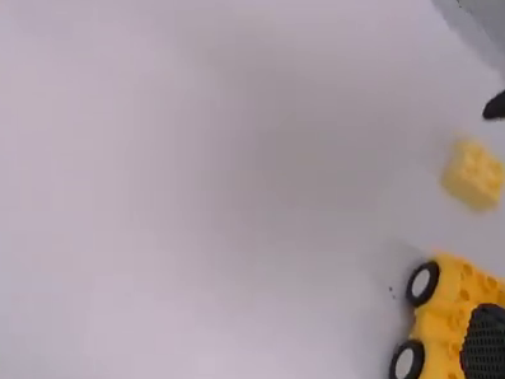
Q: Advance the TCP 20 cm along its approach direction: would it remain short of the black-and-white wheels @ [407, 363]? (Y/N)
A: N.
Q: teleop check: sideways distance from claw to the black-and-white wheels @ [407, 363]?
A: From here, 9.5 cm to the right.
